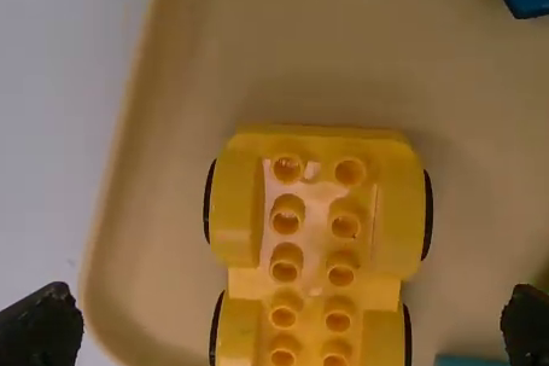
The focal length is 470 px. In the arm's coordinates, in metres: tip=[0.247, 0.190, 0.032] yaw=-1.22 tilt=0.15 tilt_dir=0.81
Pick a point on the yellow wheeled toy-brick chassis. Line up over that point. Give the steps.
Yellow wheeled toy-brick chassis: at (313, 263)
Spot straight below the gripper: (297, 217)
Error right in the image ≈ 0.004 m
Error up in the image ≈ -0.016 m
Image right, in the arm's axes = (cos(yaw), sin(yaw)) = (cos(-1.22), sin(-1.22)) = (0.344, -0.939)
Image up, in the arm's axes = (-sin(yaw), cos(yaw)) = (0.939, 0.344)
Move = error right × image right + error up × image up = 0.004 × (0.344, -0.939) + (-0.016) × (0.939, 0.344) = (-0.014, -0.009) m
New position = tip + move = (0.247, 0.190) + (-0.014, -0.009) = (0.233, 0.181) m
Length of the move = √((-0.014)² + (-0.009)²) = 0.017 m
Lined up before moving (within 0.02 m)? 0.017 < 0.02, so yes
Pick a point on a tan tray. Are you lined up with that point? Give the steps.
Tan tray: at (349, 50)
Spot straight below the gripper: (297, 217)
Error right in the image ≈ 0.014 m
Error up in the image ≈ 0.044 m
Image right, in the arm's axes = (cos(yaw), sin(yaw)) = (cos(-1.22), sin(-1.22)) = (0.344, -0.939)
Image up, in the arm's axes = (-sin(yaw), cos(yaw)) = (0.939, 0.344)
Move = error right × image right + error up × image up = 0.014 × (0.344, -0.939) + 0.044 × (0.939, 0.344) = (0.046, 0.002) m
New position = tip + move = (0.247, 0.190) + (0.046, 0.002) = (0.293, 0.192) m
Length of the move = √(0.046² + 0.002²) = 0.046 m
Lined up (within 0.02 m)? 0.046 ≥ 0.02, so no
